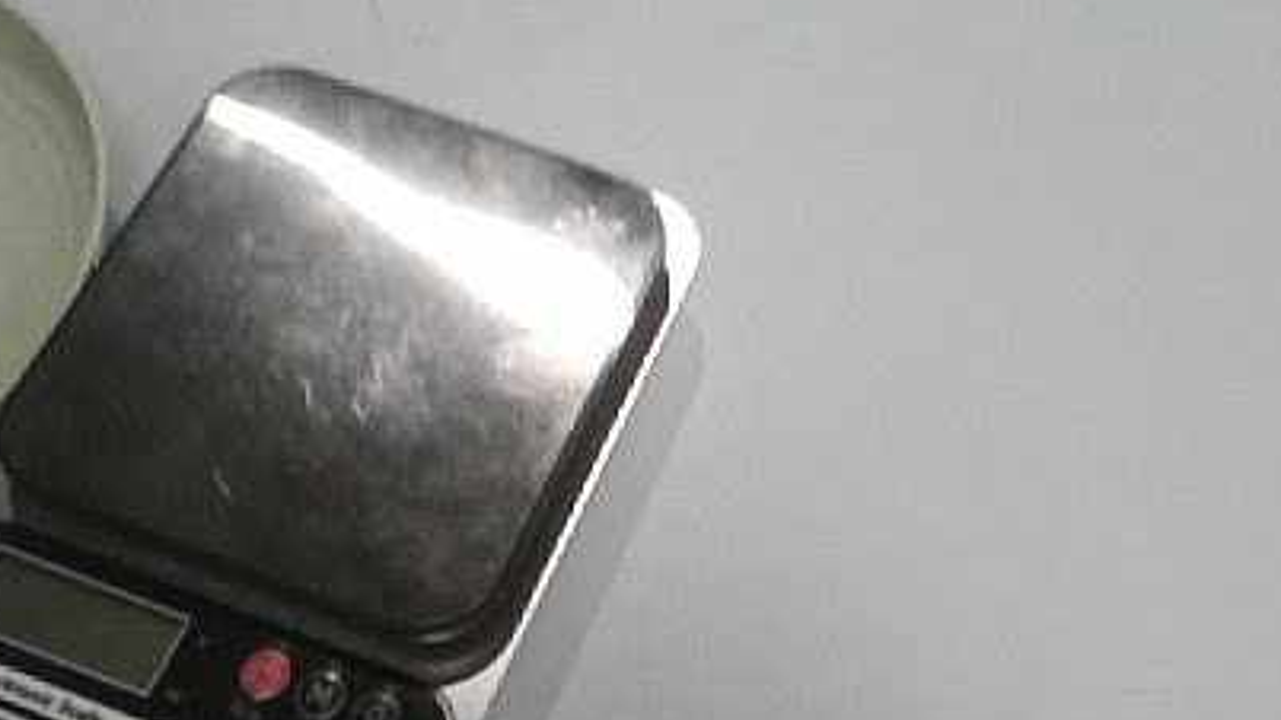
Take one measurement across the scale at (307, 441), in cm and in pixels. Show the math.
Real size ~ 14.3 cm
Edge pixels: (48, 338), (548, 577)
Size in pixels = sqrt((548 - 48)**2 + (577 - 338)**2) = 554 px
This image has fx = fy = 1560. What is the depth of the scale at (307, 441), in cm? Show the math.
Depth = focal length * real size / size in pixels = 1560 * 14.3 / 554 = 40.3 cm
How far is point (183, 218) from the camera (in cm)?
42.1
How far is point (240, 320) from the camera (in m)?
0.407
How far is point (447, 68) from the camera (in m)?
0.498
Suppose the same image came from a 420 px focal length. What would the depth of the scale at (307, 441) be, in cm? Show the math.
Depth = focal length * real size / size in pixels = 420 * 14.3 / 554 = 10.8 cm
